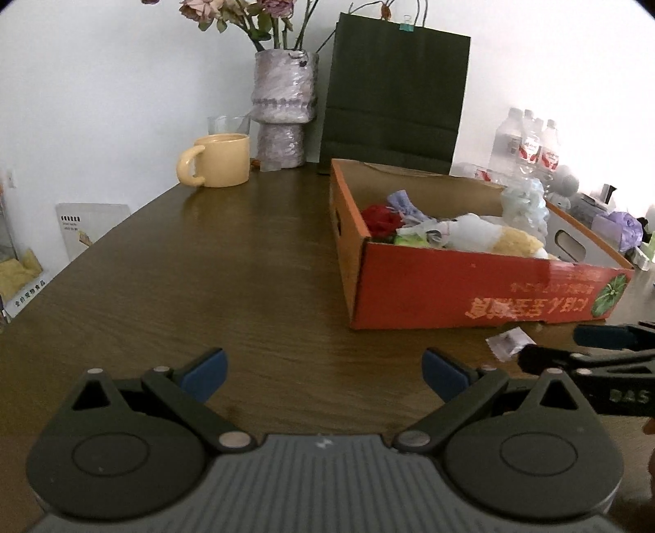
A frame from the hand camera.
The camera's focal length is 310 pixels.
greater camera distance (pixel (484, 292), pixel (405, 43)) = pixel (405, 43)
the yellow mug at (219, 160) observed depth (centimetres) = 44
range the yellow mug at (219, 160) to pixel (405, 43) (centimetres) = 40
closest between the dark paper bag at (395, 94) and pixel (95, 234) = dark paper bag at (395, 94)
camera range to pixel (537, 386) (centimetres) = 7
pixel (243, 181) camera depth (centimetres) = 49
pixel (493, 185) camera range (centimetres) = 38
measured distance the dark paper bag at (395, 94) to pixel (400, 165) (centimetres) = 14
